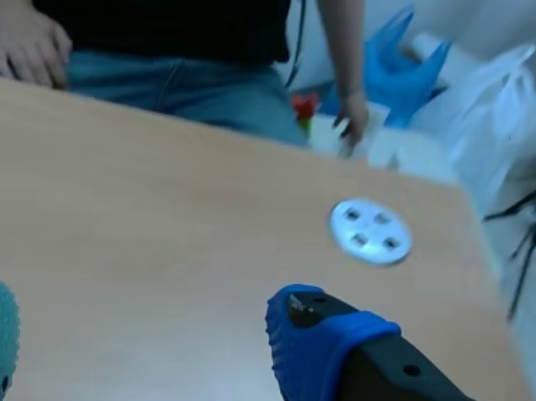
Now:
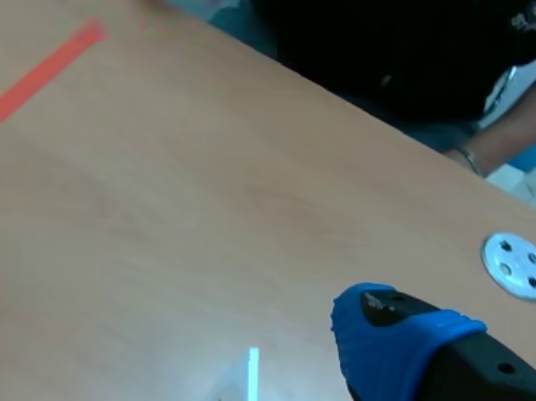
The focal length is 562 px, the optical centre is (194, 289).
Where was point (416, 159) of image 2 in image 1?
[236, 149]
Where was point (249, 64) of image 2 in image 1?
[22, 96]
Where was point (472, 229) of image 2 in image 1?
[315, 207]
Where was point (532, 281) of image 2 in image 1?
[389, 243]
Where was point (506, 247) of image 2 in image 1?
[352, 215]
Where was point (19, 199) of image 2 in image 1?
out of view
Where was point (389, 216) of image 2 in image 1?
[225, 222]
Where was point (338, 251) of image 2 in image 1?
[180, 283]
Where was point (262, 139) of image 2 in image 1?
[58, 178]
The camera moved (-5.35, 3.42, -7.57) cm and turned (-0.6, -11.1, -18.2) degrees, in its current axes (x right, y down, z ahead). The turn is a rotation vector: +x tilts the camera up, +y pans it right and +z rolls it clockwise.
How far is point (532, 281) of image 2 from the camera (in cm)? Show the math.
Same point in image 1: (389, 243)
Lens distortion: small
Corrected for the turn = (389, 243) rotated by (0.6, 11.1, 18.2) degrees = (526, 320)
Shift in y = 320 - 281 = 39 px
Pixels from centre = 320 - 289 = 31 px
Depth = (focal length · move down - pixels from centre · move ahead) / shift = (562 · 3.42 - 31 · (-7.57)) / 39 = (1922.04 - (-234.67)) / 39 = 2156.71 / 39 = 55.3 cm
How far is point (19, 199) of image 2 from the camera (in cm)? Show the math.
Same point in image 1: out of view, so can't triangulate
Depth by eye ≈ 43.2 cm
